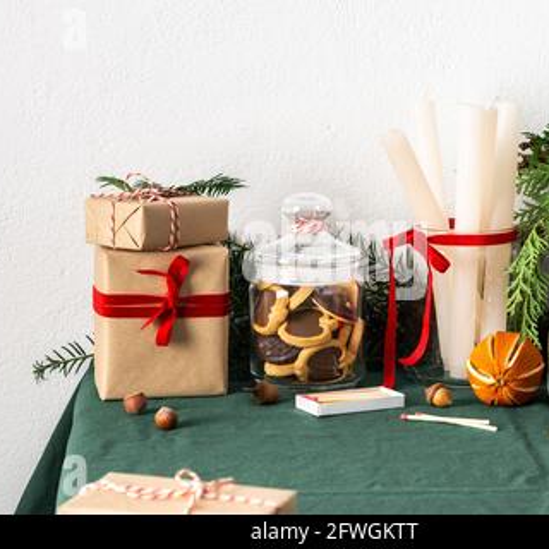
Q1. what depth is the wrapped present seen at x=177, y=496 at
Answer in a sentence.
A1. The camera is 1.23 meters from the wrapped present seen at x=177, y=496.

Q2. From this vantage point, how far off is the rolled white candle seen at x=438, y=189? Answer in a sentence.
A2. That's 1.73 meters.

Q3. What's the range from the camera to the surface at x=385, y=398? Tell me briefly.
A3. 1.61 meters.

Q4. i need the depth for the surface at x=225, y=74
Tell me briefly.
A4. 1.80 meters or so.

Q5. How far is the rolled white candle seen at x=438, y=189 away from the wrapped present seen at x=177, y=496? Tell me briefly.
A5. Roughly 0.58 meters.

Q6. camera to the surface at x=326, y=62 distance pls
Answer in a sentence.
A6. It's about 1.81 meters away.

